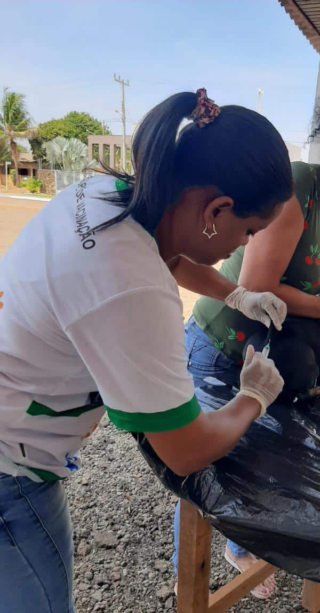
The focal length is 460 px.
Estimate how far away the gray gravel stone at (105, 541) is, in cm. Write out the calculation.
Edges: (93, 540), (117, 540)
Actual span ≈ 9.3 cm
Span in pixels = 117 - 93 = 24 px
Distance = focal length * actual span / span in pixels = 460 * 9.3 / 24 = 178.2 cm
